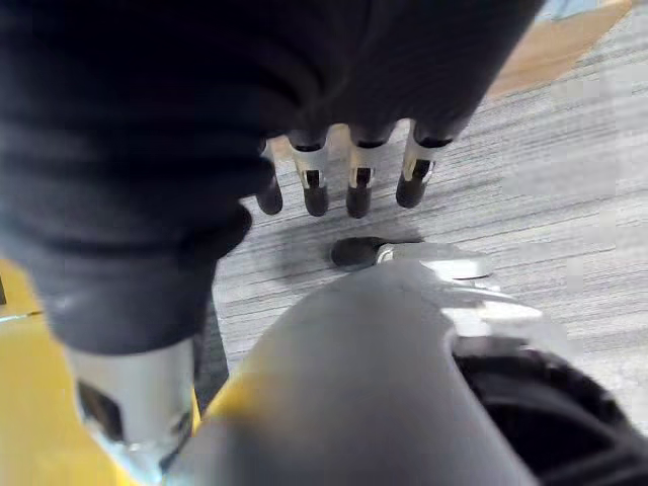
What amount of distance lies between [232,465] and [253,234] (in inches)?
23.59

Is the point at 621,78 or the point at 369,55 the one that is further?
the point at 621,78

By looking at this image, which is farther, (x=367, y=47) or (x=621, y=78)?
(x=621, y=78)

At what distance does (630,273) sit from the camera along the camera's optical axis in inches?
21.36

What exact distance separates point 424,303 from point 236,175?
0.438 feet

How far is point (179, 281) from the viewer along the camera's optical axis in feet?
0.211

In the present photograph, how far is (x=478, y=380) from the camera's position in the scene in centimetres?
11.3

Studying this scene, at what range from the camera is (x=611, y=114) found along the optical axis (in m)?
0.480

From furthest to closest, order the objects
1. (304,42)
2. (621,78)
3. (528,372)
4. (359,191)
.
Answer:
(621,78) > (359,191) > (528,372) > (304,42)

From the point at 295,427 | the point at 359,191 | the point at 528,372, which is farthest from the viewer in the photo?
the point at 359,191

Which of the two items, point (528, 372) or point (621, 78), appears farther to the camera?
point (621, 78)

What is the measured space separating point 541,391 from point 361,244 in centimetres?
50.4

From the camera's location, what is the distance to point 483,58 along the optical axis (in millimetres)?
79

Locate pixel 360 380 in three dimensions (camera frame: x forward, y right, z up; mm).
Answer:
(95, 15, -36)

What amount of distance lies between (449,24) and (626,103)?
0.629 meters

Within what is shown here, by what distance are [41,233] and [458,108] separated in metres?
0.112

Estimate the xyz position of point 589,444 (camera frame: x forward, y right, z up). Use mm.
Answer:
(95, 84, -56)

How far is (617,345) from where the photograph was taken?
55.0cm

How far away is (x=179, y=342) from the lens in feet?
0.258

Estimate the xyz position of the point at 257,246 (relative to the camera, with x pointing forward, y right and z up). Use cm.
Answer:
(66.4, -10.6, 2.3)

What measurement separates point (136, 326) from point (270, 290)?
604 millimetres

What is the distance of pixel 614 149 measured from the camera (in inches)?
19.24

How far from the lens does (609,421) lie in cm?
10.0
